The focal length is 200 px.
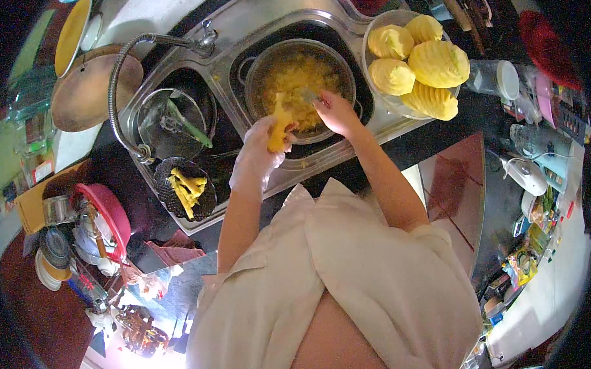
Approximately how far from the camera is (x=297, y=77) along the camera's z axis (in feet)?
1.541

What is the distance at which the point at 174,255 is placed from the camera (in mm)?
644

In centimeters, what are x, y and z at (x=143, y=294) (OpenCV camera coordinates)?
(-115.9, 83.0, 100.3)

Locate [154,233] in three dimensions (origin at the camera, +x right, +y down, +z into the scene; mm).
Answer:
(-551, 187, 617)

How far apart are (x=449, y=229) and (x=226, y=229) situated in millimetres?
987

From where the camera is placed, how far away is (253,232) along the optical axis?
39.0 centimetres

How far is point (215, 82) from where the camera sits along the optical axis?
0.393m

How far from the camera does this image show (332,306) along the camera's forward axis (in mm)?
180

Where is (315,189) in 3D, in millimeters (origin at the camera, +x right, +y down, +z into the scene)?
(47, 11, 476)

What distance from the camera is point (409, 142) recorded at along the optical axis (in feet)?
1.326

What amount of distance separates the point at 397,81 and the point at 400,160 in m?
0.223

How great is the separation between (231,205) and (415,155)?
0.436m

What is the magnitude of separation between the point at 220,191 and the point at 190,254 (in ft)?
1.058

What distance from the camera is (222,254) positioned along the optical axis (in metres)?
0.368

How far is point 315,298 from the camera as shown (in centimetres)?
18.9

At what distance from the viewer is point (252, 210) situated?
1.254 ft
